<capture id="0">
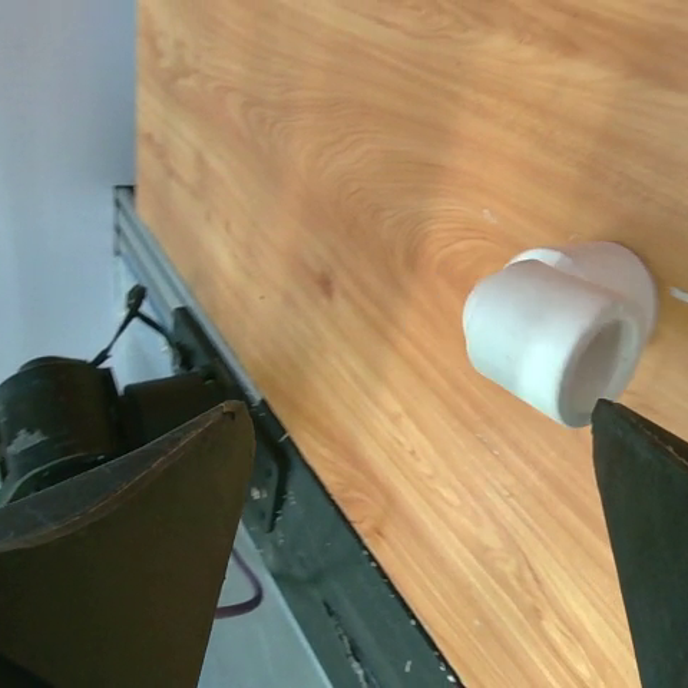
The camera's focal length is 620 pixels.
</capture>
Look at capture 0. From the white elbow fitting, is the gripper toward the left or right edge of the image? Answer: left
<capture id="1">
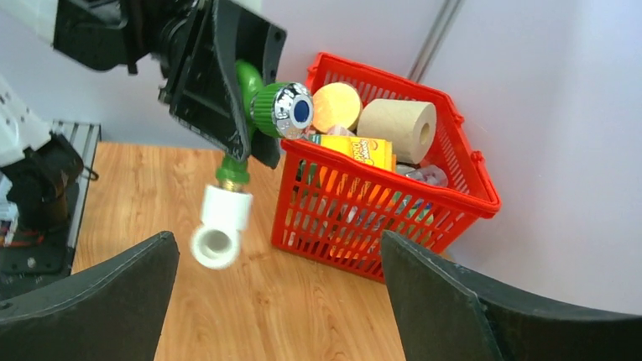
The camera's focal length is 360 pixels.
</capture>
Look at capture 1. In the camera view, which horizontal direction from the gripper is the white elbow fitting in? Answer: left
